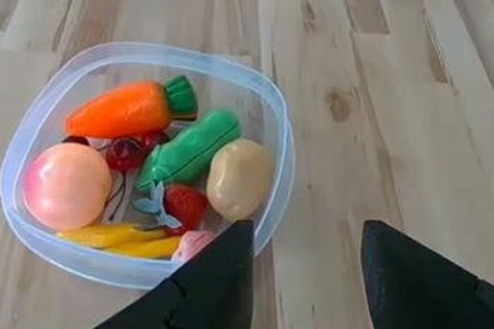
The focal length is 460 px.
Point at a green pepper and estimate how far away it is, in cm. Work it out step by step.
Location: (189, 148)
Edges: (139, 189), (238, 120)
Apparent size = sqrt((238 - 139)^2 + (189 - 120)^2) = 121 px
Actual size: about 8.5 cm
Distance from the camera = focal length * actual size / apparent size = 460 * 8.5 / 121 = 32.3 cm
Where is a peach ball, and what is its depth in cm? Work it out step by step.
Location: (67, 183)
Edges: (66, 142), (66, 230)
Apparent size = 230 - 142 = 88 px
Actual size: about 5.5 cm
Distance from the camera = focal length * actual size / apparent size = 460 * 5.5 / 88 = 28.8 cm
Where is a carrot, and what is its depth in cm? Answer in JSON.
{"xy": [119, 111], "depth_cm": 31.8}
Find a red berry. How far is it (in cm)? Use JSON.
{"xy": [183, 202], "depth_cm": 29.9}
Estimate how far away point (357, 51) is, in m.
0.45
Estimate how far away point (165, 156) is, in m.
0.31
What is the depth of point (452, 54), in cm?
46.5
